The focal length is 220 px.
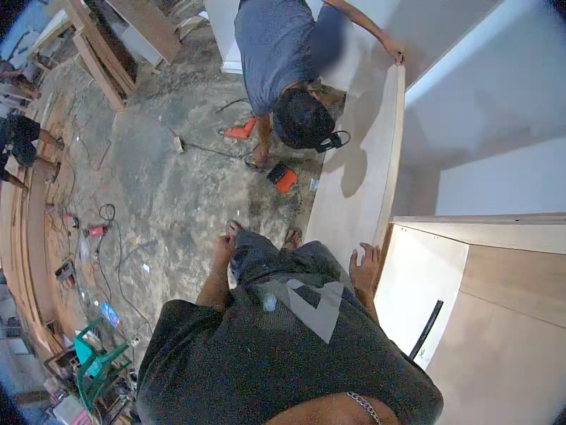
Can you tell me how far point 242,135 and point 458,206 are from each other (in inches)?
60.91

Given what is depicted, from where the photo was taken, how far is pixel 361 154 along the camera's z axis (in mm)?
866

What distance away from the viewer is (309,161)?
143.2cm

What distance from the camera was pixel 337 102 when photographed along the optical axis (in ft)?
4.662

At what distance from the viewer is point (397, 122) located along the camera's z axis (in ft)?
2.010

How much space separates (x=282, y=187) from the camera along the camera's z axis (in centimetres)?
142.1

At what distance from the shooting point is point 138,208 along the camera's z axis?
1.405 metres

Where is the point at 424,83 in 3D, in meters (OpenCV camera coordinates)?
(0.486, -0.450, 0.536)

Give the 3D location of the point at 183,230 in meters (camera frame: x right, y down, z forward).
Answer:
(-0.695, 0.124, 1.404)

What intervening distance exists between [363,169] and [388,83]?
0.382m

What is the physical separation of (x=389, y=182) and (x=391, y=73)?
0.485m

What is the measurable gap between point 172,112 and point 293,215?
1224 mm

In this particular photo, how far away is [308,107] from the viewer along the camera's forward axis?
0.678 m

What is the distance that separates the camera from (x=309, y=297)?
34.5 centimetres

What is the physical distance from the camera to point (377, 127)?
75.6 cm

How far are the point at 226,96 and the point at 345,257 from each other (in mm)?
1401

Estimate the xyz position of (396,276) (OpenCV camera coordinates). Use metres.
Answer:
(0.402, 0.226, 0.672)
